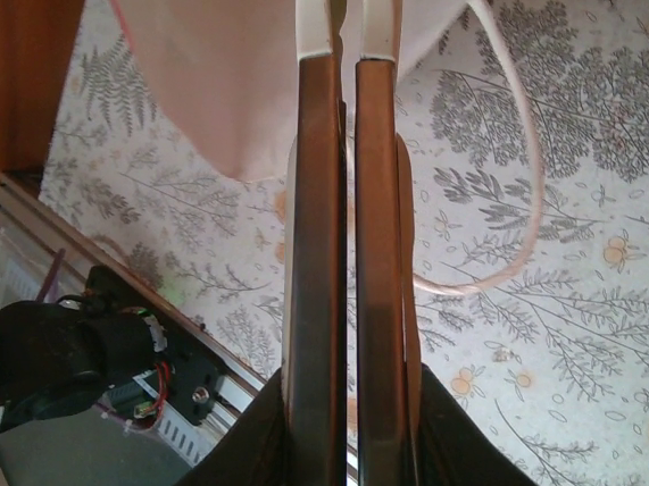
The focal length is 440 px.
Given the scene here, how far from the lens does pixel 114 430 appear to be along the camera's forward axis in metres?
0.495

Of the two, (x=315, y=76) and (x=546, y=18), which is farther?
(x=546, y=18)

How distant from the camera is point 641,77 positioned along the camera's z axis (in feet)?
0.798

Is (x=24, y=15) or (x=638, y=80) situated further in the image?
(x=24, y=15)

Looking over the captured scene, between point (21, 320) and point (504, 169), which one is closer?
point (504, 169)

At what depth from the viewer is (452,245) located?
303mm

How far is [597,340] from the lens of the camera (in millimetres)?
263

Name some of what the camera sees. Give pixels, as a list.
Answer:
- cord handle (534, 189)

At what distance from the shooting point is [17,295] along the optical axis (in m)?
0.574

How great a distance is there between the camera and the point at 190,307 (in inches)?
16.96

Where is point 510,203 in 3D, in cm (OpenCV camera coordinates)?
(12.1, -2.6, 28.3)

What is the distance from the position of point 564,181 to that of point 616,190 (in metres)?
0.029

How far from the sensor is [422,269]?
31.5 cm

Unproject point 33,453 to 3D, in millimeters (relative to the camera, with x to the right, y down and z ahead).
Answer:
(-371, 269, 576)

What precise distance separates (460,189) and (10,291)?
581mm

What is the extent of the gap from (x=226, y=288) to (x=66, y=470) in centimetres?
34.9

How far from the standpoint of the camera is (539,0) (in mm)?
267

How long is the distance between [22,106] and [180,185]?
29.0cm
